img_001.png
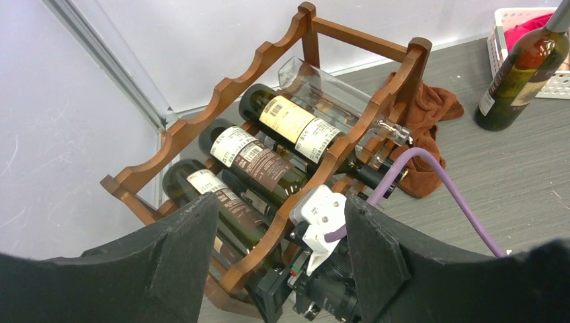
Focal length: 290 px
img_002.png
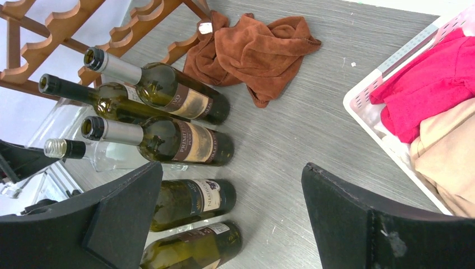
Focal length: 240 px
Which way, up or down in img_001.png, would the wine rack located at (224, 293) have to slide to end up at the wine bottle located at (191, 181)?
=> up
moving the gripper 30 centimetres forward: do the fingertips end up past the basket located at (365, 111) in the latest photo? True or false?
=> True
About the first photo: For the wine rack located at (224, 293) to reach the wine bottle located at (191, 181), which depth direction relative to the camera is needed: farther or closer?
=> farther
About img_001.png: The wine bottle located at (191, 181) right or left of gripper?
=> left
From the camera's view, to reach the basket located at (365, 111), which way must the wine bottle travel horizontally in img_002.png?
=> right
